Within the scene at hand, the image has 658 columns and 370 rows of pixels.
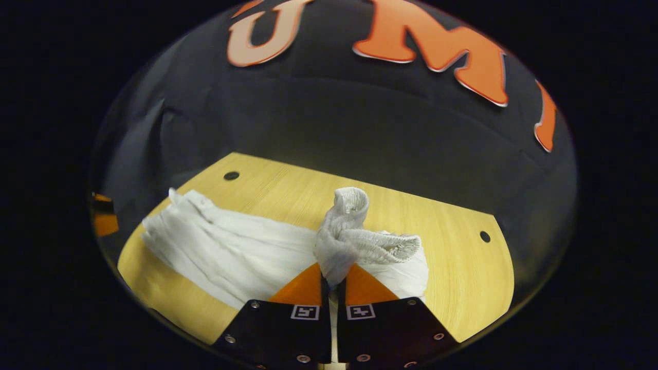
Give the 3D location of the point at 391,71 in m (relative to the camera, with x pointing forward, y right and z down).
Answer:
(0.273, 0.147, -0.316)

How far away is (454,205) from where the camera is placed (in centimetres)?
46.3

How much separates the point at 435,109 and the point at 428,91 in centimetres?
5.8

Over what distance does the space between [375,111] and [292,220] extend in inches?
14.44

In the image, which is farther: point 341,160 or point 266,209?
point 341,160

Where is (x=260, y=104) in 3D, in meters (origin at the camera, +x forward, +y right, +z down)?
(0.423, -0.219, -0.303)

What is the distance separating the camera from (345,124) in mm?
424

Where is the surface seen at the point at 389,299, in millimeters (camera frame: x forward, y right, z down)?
(73, 36, 76)

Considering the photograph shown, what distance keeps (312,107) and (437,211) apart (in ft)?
1.683

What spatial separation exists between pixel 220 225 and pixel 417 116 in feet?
1.716

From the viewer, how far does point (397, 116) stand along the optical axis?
0.362m

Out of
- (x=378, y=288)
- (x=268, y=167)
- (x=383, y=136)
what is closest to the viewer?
(x=378, y=288)

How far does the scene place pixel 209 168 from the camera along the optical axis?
0.482 meters

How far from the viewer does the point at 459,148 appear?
354 millimetres

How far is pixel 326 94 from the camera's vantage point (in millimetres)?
373

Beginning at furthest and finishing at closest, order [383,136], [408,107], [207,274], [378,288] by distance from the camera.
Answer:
[383,136] > [408,107] > [207,274] > [378,288]

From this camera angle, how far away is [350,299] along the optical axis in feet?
0.258

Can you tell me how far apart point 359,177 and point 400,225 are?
221 millimetres

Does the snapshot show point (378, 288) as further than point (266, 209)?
No

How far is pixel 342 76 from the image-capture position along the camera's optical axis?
0.323 metres

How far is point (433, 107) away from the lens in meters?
0.305

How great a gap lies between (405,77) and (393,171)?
318 mm

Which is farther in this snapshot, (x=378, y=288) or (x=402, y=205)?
(x=402, y=205)
